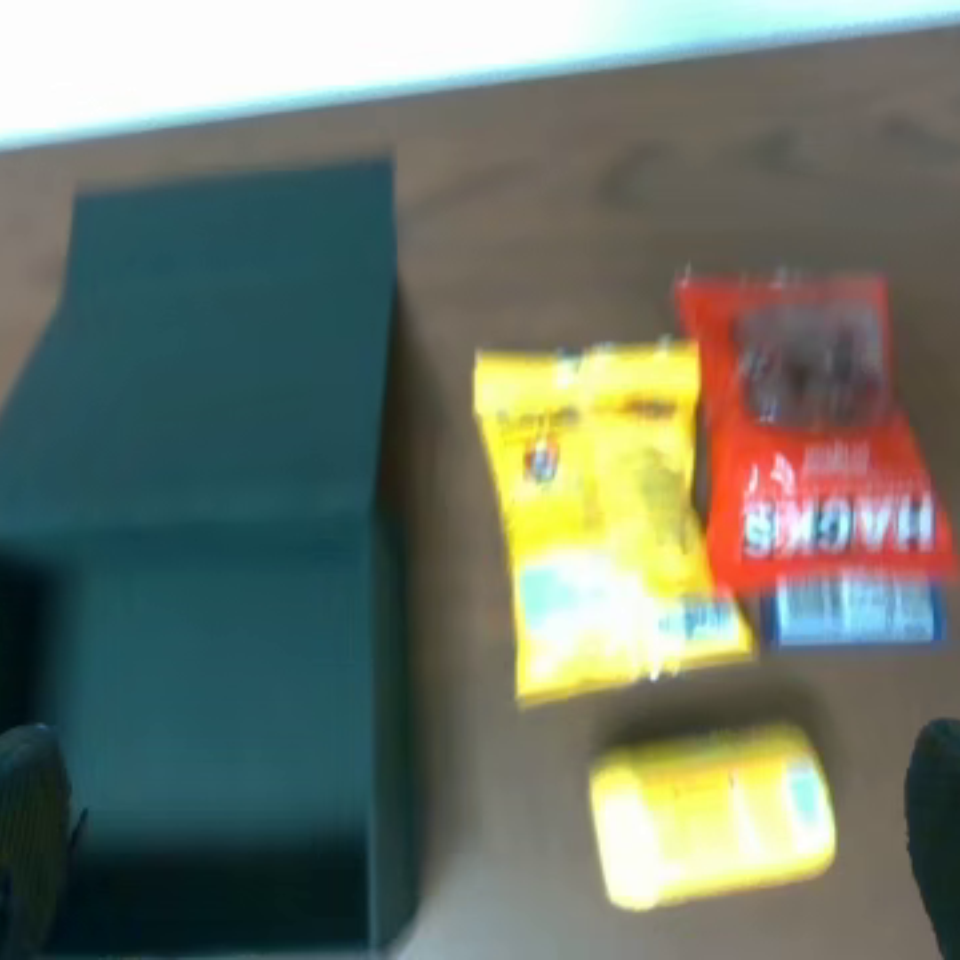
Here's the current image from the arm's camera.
<question>If a vertical line is drawn on the image halfway between the red packet seen at [822, 505] and the yellow packet seen at [585, 414], is the red packet seen at [822, 505] to its left or right?</question>
<answer>Right</answer>
<question>If this shot were printed on clear film and looked at from the back, would the red packet seen at [822, 505] appear on the left or right of the yellow packet seen at [585, 414]?</question>
<answer>Left</answer>
<question>Assuming x increases rightward, does the box seen at [172, 604] have a smaller x-coordinate than the image's centre pixel?</question>
<answer>Yes</answer>
